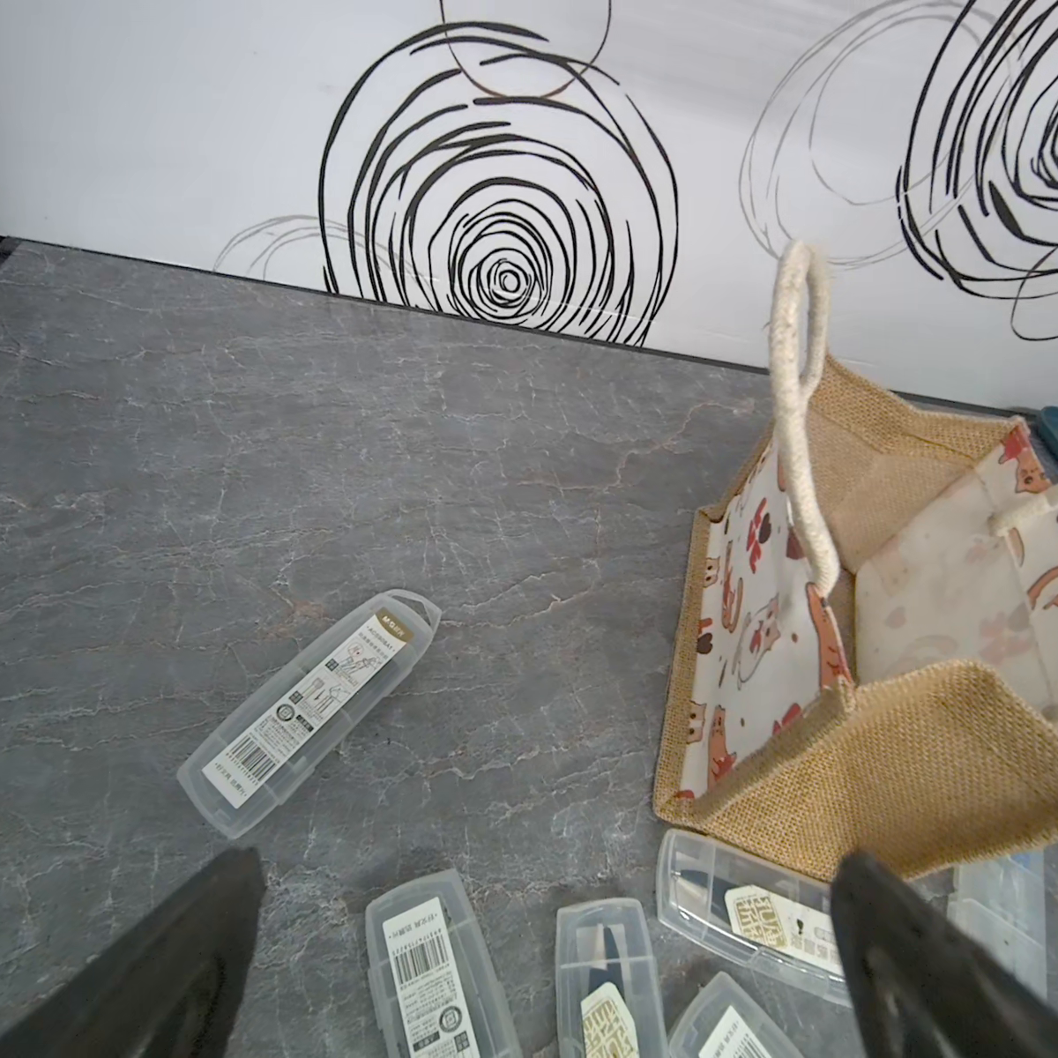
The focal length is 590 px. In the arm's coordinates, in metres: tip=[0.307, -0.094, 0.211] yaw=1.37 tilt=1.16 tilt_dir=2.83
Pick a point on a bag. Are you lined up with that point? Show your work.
Bag: pixel (912, 758)
Spot straight below the gripper: (436, 973)
Error right in the picture ≈ 0.197 m
Error up in the picture ≈ 0.072 m
Picture right, in the arm's axes = (cos(yaw), sin(yaw)) = (cos(1.37), sin(1.37)) = (0.199, 0.980)
Picture up, in the arm's axes = (-sin(yaw), cos(yaw)) = (-0.980, 0.199)
Move = error right · picture right + error up · picture up = 0.197 · (0.199, 0.980) + 0.072 · (-0.980, 0.199) = (-0.031, 0.207) m
Target = tip + move = (0.307, -0.094) + (-0.031, 0.207) = (0.276, 0.113) m
Length of the move = √((-0.031)² + 0.207²) = 0.209 m
Lined up (within 0.02 m)? 0.209 ≥ 0.02, so no
